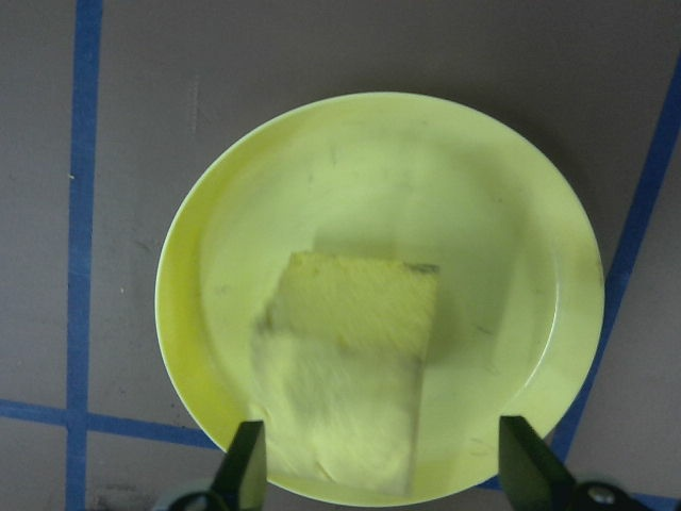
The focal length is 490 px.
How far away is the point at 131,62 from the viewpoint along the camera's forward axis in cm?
19.5

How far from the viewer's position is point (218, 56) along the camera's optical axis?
194 millimetres

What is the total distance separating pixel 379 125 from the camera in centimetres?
19.5

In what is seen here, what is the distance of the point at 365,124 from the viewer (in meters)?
0.195

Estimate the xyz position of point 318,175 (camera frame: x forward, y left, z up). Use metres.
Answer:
(0.204, 0.011, 0.033)

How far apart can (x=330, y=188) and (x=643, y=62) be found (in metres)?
0.134

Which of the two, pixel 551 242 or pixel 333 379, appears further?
pixel 333 379

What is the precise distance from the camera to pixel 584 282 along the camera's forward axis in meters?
0.204

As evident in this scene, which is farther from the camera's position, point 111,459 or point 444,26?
point 111,459

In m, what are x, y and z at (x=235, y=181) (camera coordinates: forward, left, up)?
(0.198, 0.044, 0.030)

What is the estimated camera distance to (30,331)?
8.92 inches

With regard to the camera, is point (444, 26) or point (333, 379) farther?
point (333, 379)

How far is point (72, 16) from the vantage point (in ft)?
0.623

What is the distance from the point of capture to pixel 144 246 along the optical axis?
0.706 feet

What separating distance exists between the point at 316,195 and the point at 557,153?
10.2cm

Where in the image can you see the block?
[352,361]

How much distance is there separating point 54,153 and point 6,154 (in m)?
0.020

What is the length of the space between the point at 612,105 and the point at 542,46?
0.125 ft
